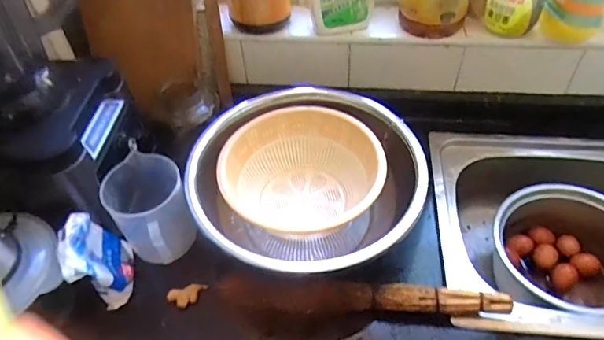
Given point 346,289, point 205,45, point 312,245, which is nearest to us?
point 346,289

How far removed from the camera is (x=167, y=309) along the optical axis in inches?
26.35

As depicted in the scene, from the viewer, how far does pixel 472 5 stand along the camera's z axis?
799 mm

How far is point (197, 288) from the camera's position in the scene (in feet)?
2.195

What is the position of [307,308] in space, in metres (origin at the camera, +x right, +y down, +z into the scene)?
(0.007, 0.199, 0.652)

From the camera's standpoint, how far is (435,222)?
752 mm

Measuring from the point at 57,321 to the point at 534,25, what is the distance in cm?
89.2

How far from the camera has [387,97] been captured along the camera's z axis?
0.899m

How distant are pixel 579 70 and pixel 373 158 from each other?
0.431 m

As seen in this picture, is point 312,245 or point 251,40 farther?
point 251,40

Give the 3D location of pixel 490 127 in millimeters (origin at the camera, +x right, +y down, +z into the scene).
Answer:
(369, -82, 892)

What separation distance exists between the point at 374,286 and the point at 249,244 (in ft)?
0.679

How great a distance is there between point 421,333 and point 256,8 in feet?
1.916

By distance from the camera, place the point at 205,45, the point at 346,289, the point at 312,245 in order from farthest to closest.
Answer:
the point at 205,45
the point at 312,245
the point at 346,289

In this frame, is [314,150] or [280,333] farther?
[314,150]

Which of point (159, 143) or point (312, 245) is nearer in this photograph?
point (312, 245)

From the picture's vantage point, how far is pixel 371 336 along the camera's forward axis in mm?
632

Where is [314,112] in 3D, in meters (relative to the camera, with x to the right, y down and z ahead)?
(0.022, -0.098, 0.775)

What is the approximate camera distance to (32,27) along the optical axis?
1.966 ft

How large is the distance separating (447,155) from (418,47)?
0.686ft

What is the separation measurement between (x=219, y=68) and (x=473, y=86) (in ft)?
1.594

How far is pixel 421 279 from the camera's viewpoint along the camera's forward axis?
71.0cm

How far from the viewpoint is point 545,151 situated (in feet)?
2.801
